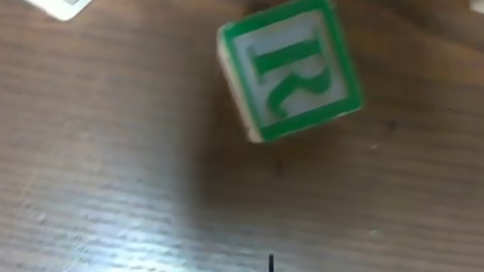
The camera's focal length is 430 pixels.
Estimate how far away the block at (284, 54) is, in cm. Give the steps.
Physical size ≈ 3.0 cm
Edges: (269, 10), (309, 127)
Size in the image = √((309 - 269)² + (127 - 10)²) = 124 px
Depth = focal length × physical size / size in the image = 430 × 3.0 / 124 = 10.4 cm
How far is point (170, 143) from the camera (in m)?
0.134
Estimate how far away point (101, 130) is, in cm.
13.3
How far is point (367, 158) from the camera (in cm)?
13.7
